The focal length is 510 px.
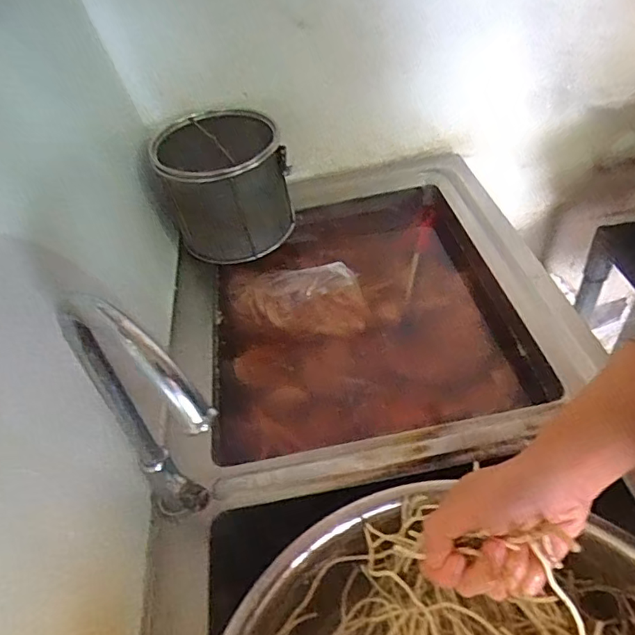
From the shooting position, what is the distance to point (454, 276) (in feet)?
2.68

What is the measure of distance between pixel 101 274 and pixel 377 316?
0.40m

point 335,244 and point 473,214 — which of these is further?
point 473,214

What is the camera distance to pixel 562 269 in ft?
3.92

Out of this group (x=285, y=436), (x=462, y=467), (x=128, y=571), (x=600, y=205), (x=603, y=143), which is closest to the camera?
(x=128, y=571)

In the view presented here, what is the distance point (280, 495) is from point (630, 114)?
94.3 cm

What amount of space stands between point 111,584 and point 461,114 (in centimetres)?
88.5

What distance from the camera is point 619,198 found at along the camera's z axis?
1.09m

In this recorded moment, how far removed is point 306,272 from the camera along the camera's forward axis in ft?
2.69

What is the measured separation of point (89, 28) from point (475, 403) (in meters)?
0.80

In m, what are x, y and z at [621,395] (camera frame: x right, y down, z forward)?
(0.190, 0.049, 0.320)

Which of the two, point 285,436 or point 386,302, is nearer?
point 285,436

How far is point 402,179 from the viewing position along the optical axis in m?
0.94

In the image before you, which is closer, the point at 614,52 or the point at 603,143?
the point at 614,52

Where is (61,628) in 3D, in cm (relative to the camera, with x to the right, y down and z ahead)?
(-17.6, 21.3, 35.1)

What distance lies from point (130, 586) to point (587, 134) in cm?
103.5

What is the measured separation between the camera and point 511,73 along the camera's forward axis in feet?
2.77

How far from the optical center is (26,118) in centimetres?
53.6

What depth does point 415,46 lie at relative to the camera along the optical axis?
84.9cm

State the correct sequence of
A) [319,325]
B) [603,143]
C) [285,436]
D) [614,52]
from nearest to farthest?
[285,436] < [319,325] < [614,52] < [603,143]

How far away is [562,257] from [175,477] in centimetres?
102.0

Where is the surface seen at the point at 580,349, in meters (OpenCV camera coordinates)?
(0.677, 0.081, 1.315)

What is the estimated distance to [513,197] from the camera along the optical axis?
1.05m
